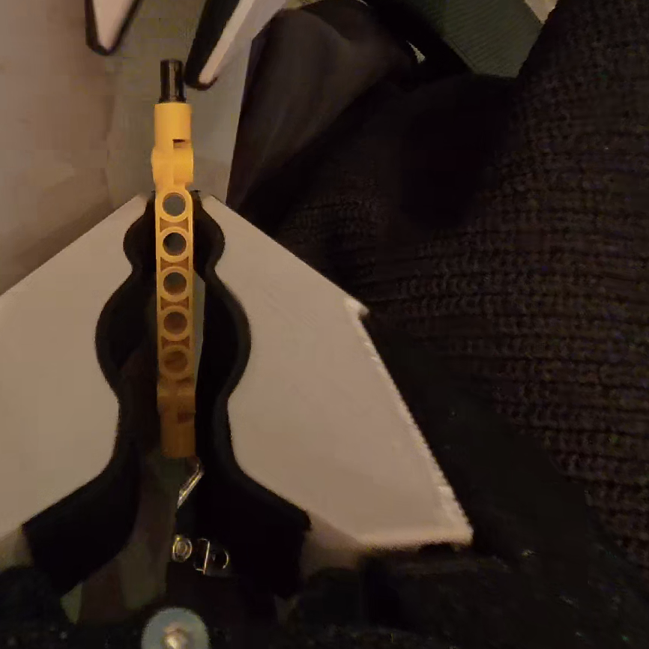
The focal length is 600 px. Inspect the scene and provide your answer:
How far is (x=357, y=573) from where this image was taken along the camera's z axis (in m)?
0.07

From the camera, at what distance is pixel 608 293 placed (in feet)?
0.61

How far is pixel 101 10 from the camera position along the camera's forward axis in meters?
0.10

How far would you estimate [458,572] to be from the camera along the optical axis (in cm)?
6.9

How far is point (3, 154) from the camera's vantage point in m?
0.12

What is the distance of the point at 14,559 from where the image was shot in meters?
0.06

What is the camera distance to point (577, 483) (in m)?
0.18

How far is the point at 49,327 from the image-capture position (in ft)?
0.28
